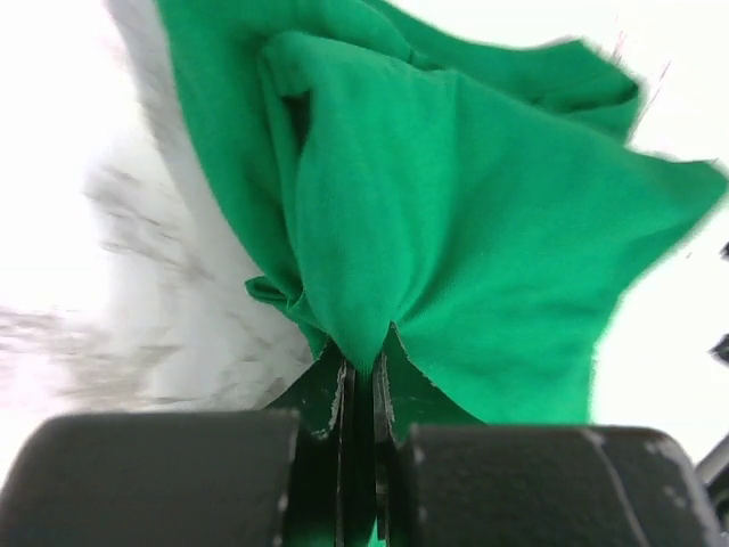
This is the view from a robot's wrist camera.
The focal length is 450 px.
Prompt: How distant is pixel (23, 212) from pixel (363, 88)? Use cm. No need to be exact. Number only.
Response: 10

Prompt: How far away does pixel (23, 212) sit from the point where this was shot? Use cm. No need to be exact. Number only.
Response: 12

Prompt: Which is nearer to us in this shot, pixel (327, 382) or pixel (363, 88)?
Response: pixel (327, 382)

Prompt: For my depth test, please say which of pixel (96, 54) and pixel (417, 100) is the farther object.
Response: pixel (417, 100)

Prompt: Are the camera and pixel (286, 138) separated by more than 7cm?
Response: Yep.

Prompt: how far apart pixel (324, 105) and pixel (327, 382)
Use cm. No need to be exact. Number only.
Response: 8

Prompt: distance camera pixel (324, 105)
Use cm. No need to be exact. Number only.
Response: 13

